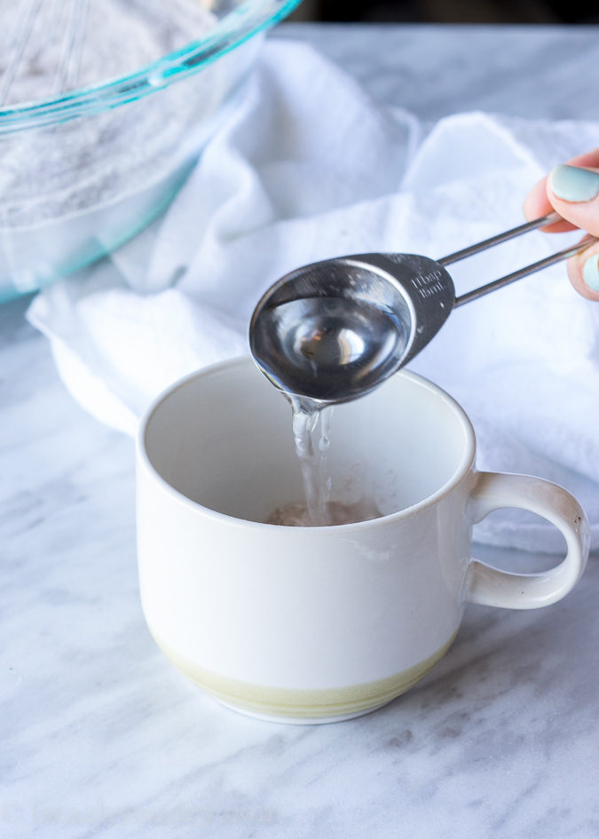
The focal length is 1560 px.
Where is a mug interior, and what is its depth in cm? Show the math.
Position in the image: (259, 451)
Edge pixels: (139, 440), (472, 448)
Span in the image = sqrt((472 - 139)^2 + (448 - 440)^2) = 333 px
Real span ≈ 9.5 cm
Distance = focal length * real span / span in the image = 1560 * 9.5 / 333 = 44.5 cm
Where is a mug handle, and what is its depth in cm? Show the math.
Position in the image: (551, 511)
Edge pixels: (528, 476), (528, 607)
Span in the image = 607 - 476 = 131 px
Real span ≈ 3.3 cm
Distance = focal length * real span / span in the image = 1560 * 3.3 / 131 = 39.3 cm
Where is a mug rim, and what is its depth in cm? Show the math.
Position in the image: (303, 529)
Edge pixels: (135, 444), (473, 465)
Span in the image = sqrt((473 - 135)^2 + (465 - 444)^2) = 339 px
Real span ≈ 8.6 cm
Distance = focal length * real span / span in the image = 1560 * 8.6 / 339 = 39.6 cm
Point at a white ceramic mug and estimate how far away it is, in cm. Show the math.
Position in the image: (322, 578)
Edge pixels: (137, 535), (585, 553)
Span in the image = sqrt((585 - 137)^2 + (553 - 535)^2) = 448 px
Real span ≈ 11.2 cm
Distance = focal length * real span / span in the image = 1560 * 11.2 / 448 = 39.0 cm
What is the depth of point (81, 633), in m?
0.447
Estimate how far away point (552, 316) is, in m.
0.521
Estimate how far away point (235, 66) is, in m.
0.600
